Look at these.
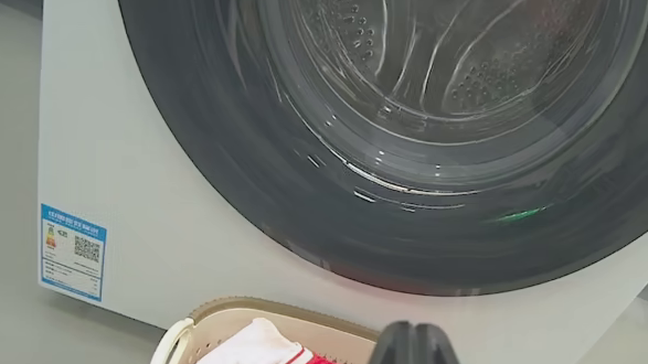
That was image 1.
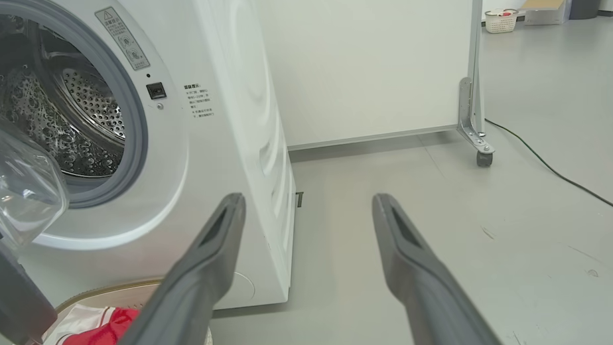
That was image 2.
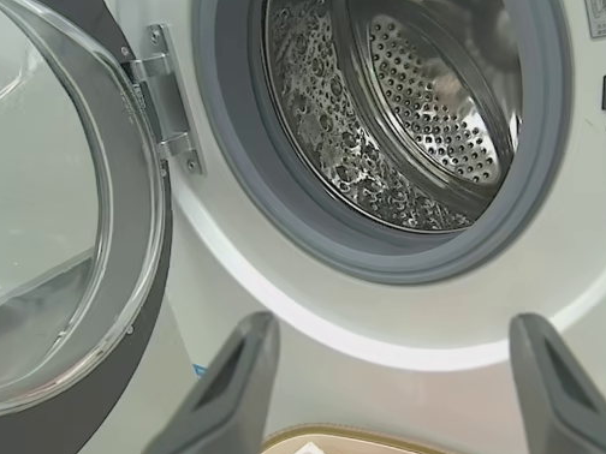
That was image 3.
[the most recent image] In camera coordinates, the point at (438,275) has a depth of 18.8 inches.
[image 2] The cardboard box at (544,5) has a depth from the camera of 100.0 inches.
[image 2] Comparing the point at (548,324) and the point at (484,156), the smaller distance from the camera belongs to the point at (548,324).
